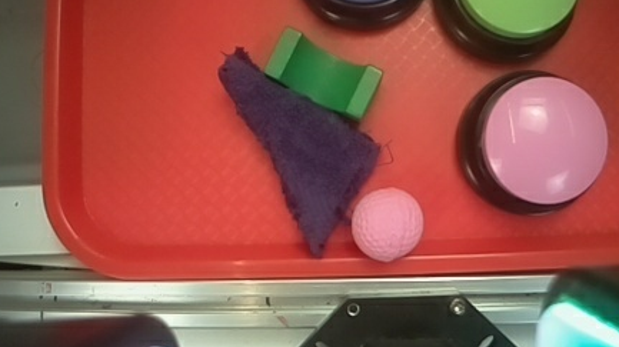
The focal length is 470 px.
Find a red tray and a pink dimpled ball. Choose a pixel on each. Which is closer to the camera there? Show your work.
Red tray: at (149, 42), depth ≈ 28.7 cm
Pink dimpled ball: at (386, 224), depth ≈ 26.1 cm
Comparison: 26.1 < 28.7
Closer: pink dimpled ball
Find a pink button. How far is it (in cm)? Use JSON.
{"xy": [543, 142], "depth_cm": 25.9}
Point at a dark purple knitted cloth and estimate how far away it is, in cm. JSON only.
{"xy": [302, 144], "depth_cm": 27.1}
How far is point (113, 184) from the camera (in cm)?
28.3
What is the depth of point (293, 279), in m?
0.276
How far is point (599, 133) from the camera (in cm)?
25.9
